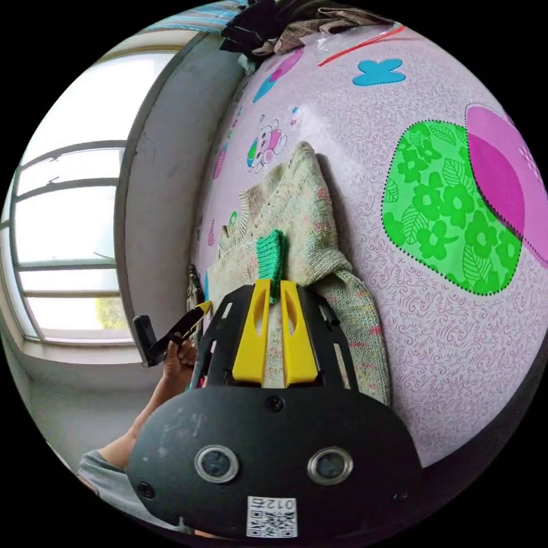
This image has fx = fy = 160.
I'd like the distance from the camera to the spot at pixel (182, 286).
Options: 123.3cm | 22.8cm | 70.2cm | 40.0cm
123.3cm
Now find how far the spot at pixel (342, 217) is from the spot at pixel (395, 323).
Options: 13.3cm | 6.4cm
13.3cm
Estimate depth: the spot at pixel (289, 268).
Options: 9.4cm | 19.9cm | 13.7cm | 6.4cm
19.9cm
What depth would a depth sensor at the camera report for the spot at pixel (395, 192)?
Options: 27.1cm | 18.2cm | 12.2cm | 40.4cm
12.2cm
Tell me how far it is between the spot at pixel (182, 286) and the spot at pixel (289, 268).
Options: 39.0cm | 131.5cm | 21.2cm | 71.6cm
131.5cm
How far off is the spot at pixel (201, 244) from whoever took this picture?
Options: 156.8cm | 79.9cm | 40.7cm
79.9cm
